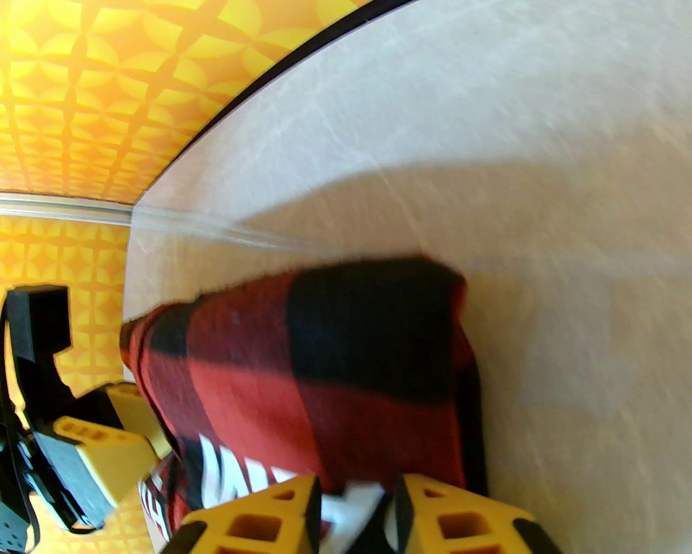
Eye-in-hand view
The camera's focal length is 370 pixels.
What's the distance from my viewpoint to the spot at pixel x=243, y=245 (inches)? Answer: Depth: 7.4in.
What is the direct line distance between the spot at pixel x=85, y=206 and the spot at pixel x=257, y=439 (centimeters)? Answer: Somewhere around 60.7cm.
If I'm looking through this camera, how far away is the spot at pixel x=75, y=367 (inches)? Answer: Depth: 19.5in.
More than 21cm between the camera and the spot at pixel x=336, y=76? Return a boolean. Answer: False
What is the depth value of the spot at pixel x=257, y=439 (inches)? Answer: The spot at pixel x=257, y=439 sits about 3.9in away.
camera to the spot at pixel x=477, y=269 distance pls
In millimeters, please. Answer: The depth is 93mm.
